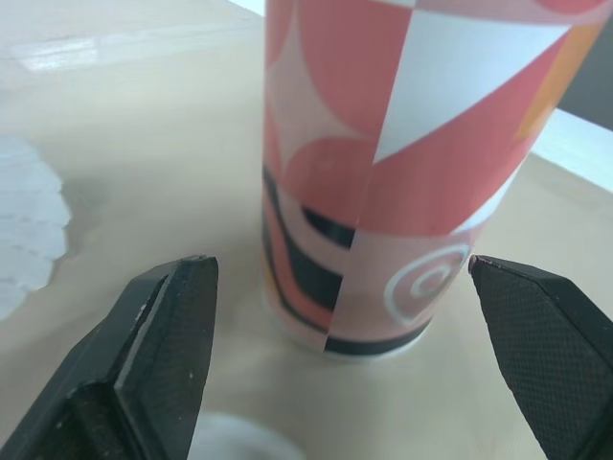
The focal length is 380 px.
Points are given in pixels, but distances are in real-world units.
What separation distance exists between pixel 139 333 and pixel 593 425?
7.7 centimetres

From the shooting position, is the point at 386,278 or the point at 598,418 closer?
the point at 598,418

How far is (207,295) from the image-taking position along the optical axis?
0.088 meters

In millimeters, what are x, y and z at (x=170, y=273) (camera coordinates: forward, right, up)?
(77, -28, -9)

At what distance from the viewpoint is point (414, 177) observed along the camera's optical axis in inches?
2.76

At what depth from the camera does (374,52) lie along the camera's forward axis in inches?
2.30

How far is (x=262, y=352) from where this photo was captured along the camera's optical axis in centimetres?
11.1

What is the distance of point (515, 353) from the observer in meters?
0.082

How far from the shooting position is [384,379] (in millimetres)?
109

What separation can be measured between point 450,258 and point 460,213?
0.016m

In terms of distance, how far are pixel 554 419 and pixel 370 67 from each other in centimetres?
7.1

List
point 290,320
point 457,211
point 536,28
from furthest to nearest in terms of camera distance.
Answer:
point 290,320 > point 457,211 > point 536,28

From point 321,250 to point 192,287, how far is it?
29mm

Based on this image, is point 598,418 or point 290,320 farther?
point 290,320

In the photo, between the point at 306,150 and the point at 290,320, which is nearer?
the point at 306,150

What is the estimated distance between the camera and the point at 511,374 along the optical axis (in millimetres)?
84

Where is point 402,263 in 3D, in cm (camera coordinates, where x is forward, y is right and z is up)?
(8.6, 2.1, -0.7)

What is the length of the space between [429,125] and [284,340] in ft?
0.255

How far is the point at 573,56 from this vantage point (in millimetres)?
64

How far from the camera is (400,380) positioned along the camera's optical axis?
0.108 m

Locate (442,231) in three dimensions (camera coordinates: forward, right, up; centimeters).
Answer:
(8.3, 2.9, 0.0)

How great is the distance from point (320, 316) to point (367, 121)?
55mm

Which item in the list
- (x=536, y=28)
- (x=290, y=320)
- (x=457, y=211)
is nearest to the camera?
(x=536, y=28)
